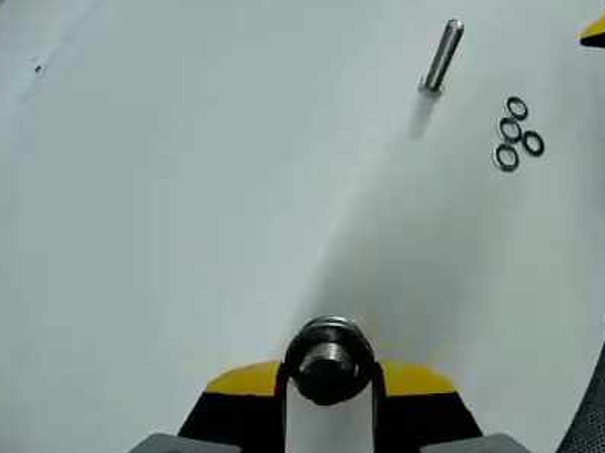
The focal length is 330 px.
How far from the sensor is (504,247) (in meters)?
0.168

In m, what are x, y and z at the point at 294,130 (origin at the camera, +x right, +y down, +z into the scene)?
(-0.005, -0.059, 0.196)

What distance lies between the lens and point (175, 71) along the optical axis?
0.714ft

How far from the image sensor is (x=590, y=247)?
15.9 centimetres

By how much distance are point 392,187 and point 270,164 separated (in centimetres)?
7.4

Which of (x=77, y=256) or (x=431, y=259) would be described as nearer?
(x=431, y=259)

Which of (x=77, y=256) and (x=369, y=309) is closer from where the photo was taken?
(x=369, y=309)

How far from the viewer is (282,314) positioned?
0.176m

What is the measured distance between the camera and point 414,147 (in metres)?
0.185

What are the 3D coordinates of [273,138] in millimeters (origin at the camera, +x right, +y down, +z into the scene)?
(-18, -55, 196)

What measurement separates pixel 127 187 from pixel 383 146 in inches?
6.82

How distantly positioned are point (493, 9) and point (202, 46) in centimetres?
25.4

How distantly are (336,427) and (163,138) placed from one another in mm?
216

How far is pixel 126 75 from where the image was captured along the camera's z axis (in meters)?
0.225

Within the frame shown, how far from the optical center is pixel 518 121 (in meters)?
0.181

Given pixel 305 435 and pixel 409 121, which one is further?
pixel 409 121

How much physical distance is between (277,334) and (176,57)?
0.219 metres

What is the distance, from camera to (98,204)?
203 mm

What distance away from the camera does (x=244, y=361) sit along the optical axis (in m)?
0.172

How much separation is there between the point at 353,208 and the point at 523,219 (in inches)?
4.34

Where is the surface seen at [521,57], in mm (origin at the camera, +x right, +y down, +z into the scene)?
(175, -137, 191)
